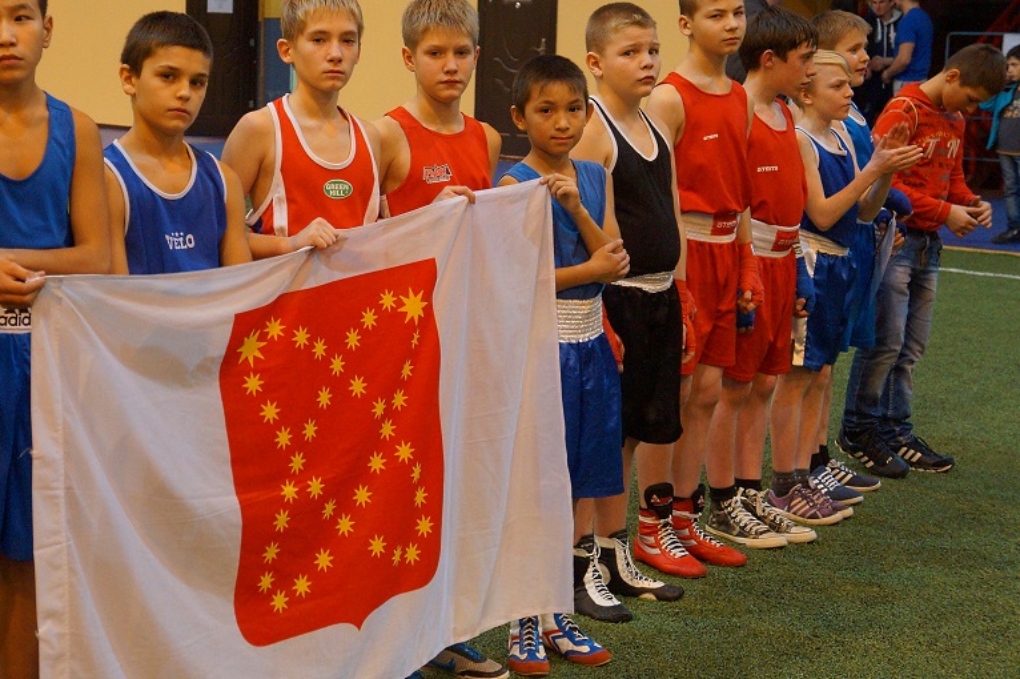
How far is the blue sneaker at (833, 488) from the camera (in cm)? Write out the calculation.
Edge pixels: (812, 471), (858, 504)
True span across the view ≈ 16.7 cm
Span in the image = √((858 − 812)² + (504 − 471)²) = 57 px
Focal length ≈ 2080 px
Depth = focal length × true span ÷ span in the image = 2080 × 16.7 ÷ 57 = 609.4 cm
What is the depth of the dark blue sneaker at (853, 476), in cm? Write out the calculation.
Edge pixels: (826, 464), (879, 489)
True span across the view ≈ 17.6 cm
Span in the image = √((879 − 826)² + (489 − 464)²) = 59 px
Depth = focal length × true span ÷ span in the image = 2080 × 17.6 ÷ 59 = 620.5 cm
